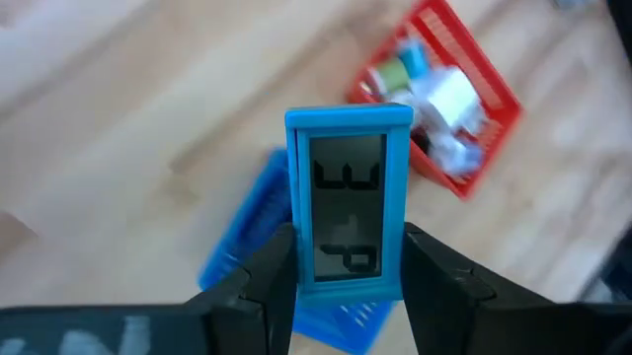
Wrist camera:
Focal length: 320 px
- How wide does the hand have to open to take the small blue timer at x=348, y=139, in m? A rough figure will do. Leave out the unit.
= 0.03
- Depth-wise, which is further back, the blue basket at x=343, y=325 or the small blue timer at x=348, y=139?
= blue basket
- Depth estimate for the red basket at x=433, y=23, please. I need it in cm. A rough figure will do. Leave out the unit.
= 28
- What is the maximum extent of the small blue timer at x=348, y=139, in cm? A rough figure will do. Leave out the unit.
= 6
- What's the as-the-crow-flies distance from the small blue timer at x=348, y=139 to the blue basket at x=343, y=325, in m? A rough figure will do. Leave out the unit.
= 0.24
